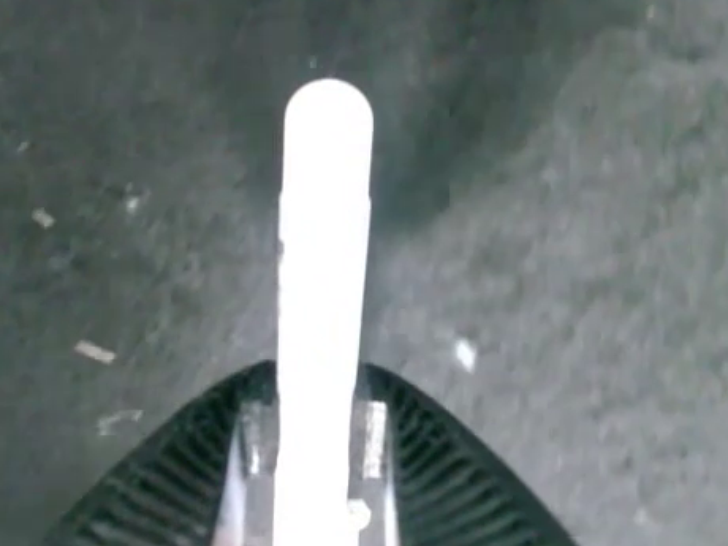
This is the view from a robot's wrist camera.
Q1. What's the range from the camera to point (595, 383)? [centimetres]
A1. 17.1 cm

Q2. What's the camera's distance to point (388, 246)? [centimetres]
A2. 15.4 cm

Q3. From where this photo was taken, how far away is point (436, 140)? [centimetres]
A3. 14.4 cm

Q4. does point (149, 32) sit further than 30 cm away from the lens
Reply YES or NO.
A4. NO

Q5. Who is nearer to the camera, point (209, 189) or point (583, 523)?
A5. Point (209, 189)

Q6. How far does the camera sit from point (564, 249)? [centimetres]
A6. 15.5 cm

